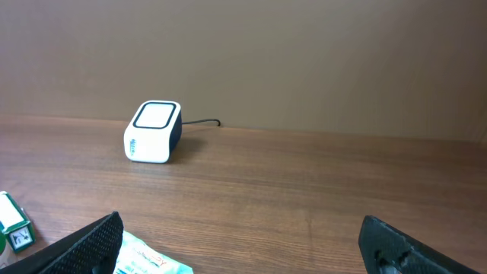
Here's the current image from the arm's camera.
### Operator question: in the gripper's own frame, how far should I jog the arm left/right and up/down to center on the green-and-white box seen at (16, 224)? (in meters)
Aligning the claw with the green-and-white box seen at (16, 224) in the gripper's own frame takes 0.261 m to the left and 0.140 m down.

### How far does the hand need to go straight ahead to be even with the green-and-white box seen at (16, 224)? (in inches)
Projected onto the approach axis, the distance from the fingertips to the green-and-white box seen at (16, 224) comes to 5.6 in.

